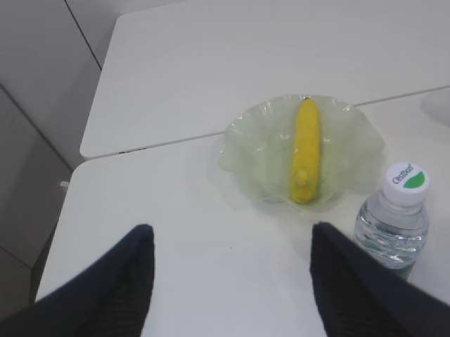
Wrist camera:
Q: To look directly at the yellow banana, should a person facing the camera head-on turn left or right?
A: left
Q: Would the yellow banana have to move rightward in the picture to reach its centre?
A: no
